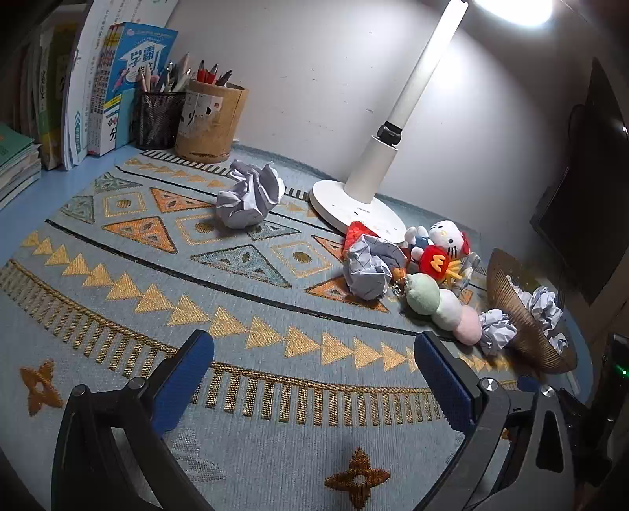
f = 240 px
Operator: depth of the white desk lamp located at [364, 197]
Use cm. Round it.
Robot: 36 cm from the camera.
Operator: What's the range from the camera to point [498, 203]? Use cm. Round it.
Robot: Depth: 43 cm.
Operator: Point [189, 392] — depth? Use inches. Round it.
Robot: I'd estimate 3 in.
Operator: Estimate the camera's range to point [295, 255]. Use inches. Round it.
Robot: Somewhere near 9 in.
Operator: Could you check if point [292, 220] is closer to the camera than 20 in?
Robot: yes
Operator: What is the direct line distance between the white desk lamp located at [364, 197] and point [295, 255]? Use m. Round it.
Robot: They're about 0.19 m apart.
